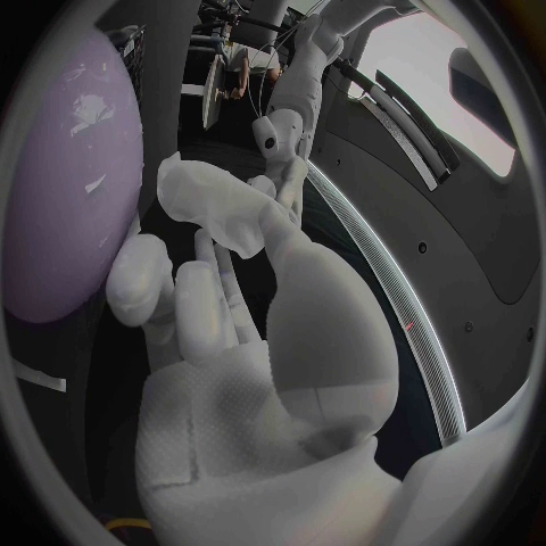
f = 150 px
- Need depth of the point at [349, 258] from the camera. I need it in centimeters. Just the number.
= 127.2
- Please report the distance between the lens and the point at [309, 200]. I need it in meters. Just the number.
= 1.719
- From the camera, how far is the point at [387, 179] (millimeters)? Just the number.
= 1123
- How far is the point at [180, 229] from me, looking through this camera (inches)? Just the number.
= 30.4
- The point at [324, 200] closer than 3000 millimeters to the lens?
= yes
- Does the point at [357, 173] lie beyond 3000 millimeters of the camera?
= no
